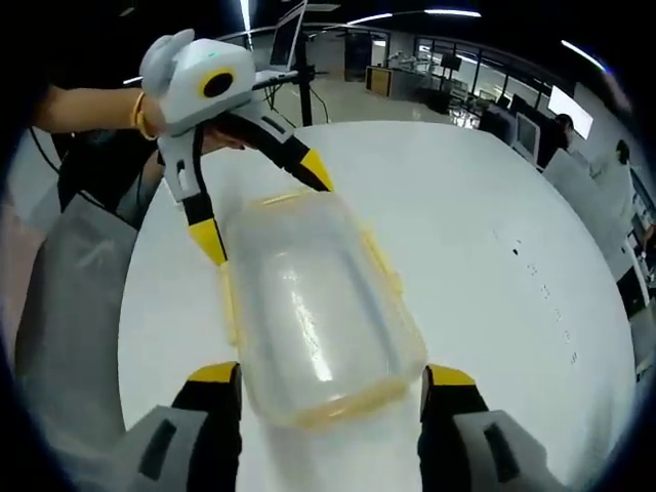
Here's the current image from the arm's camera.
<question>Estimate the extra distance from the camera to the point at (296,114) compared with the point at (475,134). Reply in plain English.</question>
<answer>The gap is 1.92 meters.</answer>
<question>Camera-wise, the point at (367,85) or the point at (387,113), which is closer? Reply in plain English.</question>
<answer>The point at (387,113) is closer.</answer>
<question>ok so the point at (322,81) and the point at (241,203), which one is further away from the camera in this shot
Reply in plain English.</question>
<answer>The point at (322,81) is the more distant one.</answer>
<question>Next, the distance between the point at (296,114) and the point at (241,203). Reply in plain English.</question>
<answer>That's roughly 2.96 meters.</answer>
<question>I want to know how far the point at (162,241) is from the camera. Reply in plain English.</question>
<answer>It's about 0.26 meters away.</answer>
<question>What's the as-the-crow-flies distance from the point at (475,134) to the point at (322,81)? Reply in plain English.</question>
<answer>The distance is about 6.56 meters.</answer>
